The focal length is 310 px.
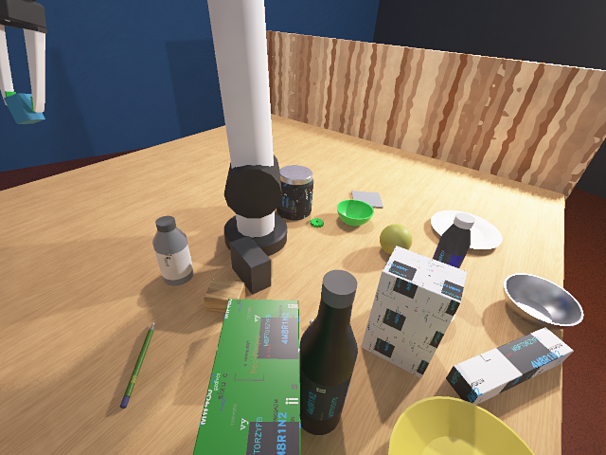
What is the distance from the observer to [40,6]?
0.45 m

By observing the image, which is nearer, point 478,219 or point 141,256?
point 141,256

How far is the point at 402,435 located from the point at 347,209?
506 millimetres

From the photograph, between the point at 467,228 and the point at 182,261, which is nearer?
the point at 467,228

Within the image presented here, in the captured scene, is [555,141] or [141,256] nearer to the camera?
[141,256]

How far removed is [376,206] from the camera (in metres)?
0.82

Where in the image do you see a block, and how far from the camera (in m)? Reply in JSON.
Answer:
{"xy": [23, 109], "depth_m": 0.474}

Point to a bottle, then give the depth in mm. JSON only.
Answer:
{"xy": [328, 355], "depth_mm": 291}

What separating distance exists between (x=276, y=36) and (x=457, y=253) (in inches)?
46.56

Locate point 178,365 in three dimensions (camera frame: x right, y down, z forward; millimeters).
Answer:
(-176, 195, 438)

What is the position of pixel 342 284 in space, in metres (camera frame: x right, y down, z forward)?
(0.033, 0.049, 0.264)

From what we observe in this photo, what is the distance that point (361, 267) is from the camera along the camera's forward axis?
2.053ft

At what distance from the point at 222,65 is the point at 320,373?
430 mm

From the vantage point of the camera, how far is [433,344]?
1.310 feet

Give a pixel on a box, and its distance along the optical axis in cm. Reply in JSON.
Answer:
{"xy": [507, 366], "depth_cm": 42.8}

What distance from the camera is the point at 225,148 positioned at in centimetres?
109.7

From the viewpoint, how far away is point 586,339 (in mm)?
1501

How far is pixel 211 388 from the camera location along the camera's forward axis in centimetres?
20.1

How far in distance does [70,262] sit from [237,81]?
0.47 m

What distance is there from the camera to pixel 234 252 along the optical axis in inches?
22.06

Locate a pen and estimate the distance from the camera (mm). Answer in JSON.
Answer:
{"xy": [136, 369], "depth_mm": 422}
